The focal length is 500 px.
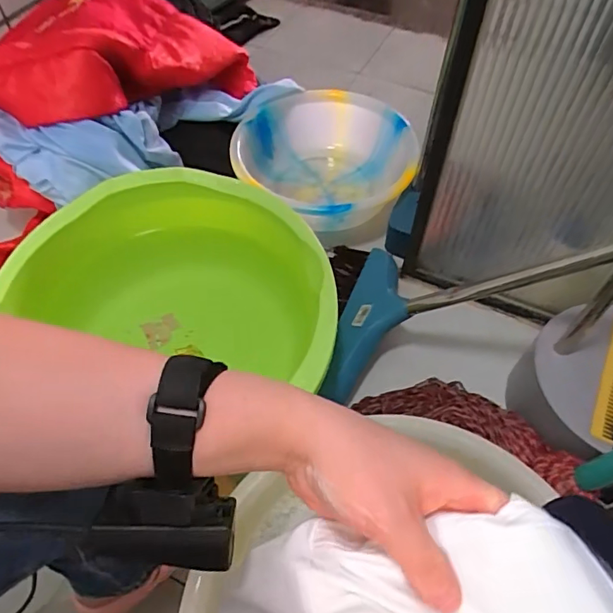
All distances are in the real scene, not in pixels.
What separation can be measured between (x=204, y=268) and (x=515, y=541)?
67.7cm

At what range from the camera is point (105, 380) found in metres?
0.247

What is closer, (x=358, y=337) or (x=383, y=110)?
(x=358, y=337)

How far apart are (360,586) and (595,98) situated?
1.933 feet

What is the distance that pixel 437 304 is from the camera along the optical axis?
71.0 cm

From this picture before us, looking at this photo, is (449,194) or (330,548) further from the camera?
(449,194)

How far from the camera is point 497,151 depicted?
682 mm

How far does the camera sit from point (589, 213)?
67.3 centimetres

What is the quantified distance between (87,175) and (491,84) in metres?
0.609

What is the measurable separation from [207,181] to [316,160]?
357 mm

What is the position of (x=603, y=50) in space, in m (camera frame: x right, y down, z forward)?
(0.318, -0.274, 0.532)

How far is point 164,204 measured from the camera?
0.782 metres

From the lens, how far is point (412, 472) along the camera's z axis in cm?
23.2

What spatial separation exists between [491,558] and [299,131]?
0.967 m

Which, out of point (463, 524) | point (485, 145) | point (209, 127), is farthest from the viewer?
point (209, 127)

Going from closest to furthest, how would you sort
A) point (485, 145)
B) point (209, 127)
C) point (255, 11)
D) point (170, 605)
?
1. point (170, 605)
2. point (485, 145)
3. point (209, 127)
4. point (255, 11)

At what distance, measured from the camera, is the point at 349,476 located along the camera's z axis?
0.757 ft

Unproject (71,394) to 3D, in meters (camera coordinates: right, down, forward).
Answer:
(-0.115, 0.043, 0.242)

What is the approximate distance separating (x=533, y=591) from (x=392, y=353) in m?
0.616

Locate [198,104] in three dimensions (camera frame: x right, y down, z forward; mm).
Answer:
(-207, -385, 948)

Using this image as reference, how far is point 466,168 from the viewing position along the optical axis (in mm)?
726

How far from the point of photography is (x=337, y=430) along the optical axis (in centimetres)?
24.4

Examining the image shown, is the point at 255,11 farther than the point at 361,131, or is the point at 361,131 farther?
the point at 255,11
